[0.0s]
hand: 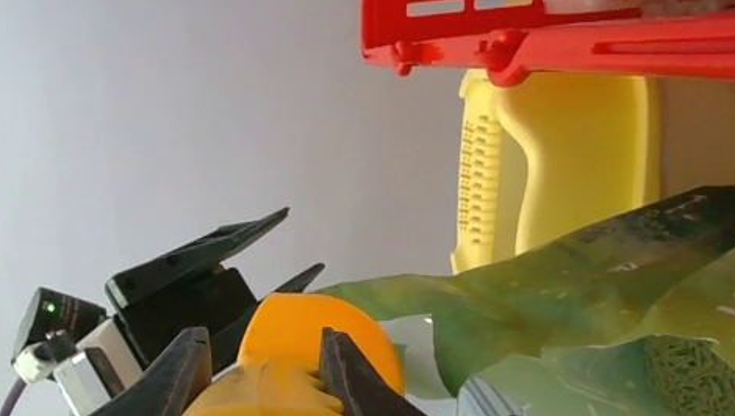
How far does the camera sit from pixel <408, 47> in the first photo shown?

391 millimeters

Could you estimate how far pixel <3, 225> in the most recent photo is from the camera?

912 millimeters

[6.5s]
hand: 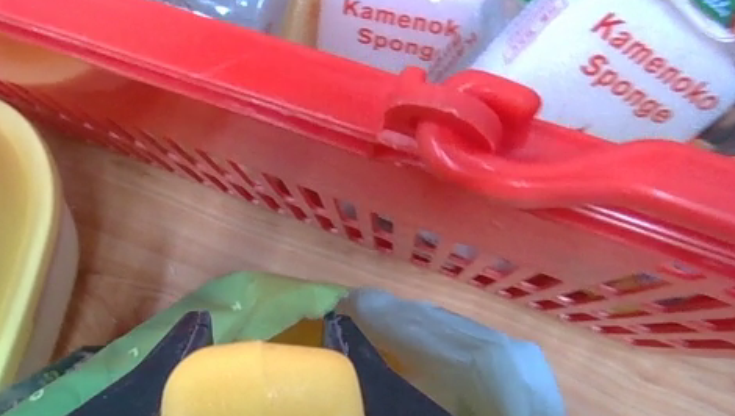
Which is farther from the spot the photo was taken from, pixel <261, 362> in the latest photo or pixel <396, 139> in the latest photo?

Pixel <396, 139> in the latest photo

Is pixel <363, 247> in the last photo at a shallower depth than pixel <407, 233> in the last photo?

No

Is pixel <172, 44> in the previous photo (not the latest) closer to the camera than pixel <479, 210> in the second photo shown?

No

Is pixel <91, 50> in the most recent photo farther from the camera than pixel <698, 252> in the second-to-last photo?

No

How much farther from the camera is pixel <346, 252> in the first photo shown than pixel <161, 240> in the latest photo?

644 millimeters

